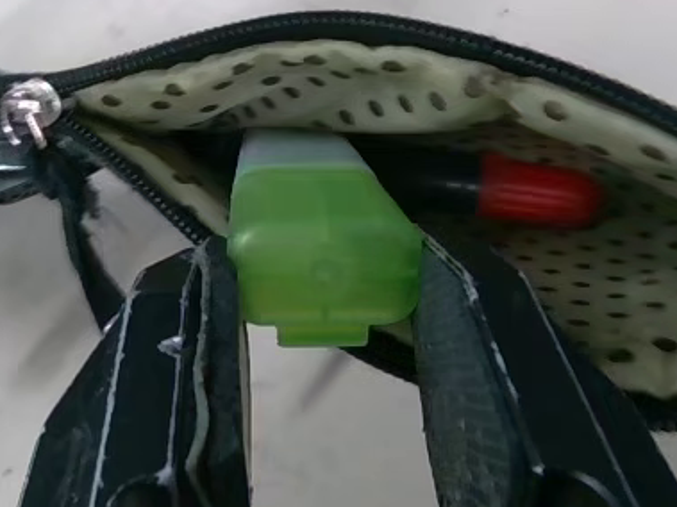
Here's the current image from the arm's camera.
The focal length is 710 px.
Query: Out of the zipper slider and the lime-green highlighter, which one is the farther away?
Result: The farther one is the zipper slider.
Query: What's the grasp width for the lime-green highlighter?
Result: Somewhere near 2.5 centimeters.
